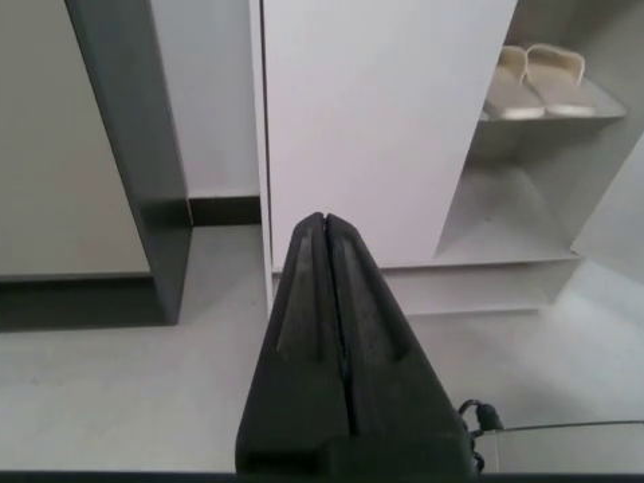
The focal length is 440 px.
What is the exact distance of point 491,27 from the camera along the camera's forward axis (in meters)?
0.466

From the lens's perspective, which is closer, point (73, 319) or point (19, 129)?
point (19, 129)

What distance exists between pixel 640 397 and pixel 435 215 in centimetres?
44.3

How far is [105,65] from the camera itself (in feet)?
1.522

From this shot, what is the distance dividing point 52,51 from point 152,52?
0.808 ft

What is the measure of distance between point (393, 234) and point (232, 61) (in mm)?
389

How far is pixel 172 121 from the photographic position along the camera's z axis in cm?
77.3

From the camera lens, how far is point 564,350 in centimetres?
76.4

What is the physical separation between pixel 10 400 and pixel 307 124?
2.003 feet

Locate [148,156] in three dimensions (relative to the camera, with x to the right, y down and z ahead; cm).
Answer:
(-25.1, -12.3, 61.5)

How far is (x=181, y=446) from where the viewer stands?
0.603 metres

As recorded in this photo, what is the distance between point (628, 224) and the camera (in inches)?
25.42

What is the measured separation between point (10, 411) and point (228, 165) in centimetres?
54.7

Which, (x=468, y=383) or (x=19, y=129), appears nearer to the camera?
(x=19, y=129)

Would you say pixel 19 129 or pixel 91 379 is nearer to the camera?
pixel 19 129

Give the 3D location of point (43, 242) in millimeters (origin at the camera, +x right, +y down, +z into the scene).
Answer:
(-388, 1, 580)

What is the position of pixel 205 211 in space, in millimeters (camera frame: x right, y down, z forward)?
(-245, -63, 908)

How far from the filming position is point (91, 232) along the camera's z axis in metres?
0.578

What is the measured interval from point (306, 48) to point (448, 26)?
0.147m

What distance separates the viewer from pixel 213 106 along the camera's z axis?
76.8cm

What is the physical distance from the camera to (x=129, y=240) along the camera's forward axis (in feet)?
1.962
